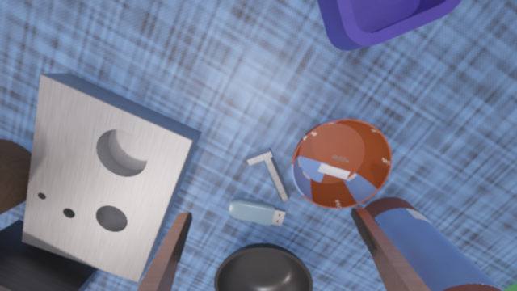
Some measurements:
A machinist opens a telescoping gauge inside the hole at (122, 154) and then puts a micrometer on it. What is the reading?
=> 3.4 centimetres
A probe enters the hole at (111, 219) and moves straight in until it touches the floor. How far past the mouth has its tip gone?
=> 1.7 centimetres
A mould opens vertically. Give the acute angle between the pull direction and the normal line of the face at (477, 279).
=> 90°
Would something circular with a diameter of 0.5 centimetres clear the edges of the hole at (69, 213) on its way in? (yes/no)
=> yes
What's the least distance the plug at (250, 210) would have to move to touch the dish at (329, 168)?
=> 2.9 centimetres
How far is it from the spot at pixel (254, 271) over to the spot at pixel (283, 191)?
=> 8.8 centimetres
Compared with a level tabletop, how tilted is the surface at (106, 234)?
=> 1°
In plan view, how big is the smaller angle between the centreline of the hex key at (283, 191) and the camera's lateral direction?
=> 67°
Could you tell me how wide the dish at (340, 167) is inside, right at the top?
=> 6.1 centimetres
